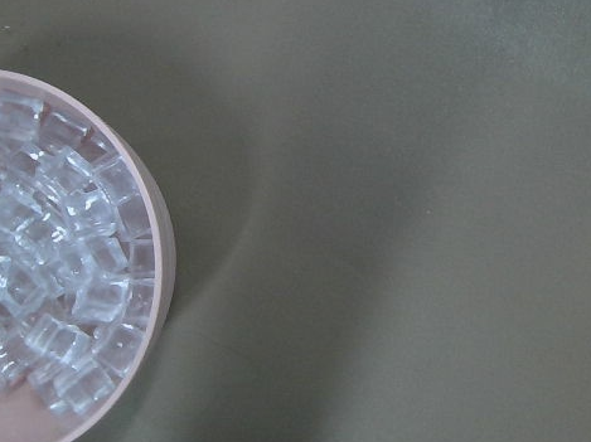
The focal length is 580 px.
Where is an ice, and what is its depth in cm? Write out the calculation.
Position in the image: (115, 351)
Edges: (106, 366), (132, 326)
Size in pixels = √((132 - 106)² + (366 - 326)²) = 48 px
Actual size ≈ 2.5 cm
Depth = focal length · actual size / size in pixels = 580 · 2.5 / 48 = 30.2 cm
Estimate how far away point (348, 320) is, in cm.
36.3
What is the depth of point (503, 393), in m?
0.35
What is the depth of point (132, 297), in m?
0.32
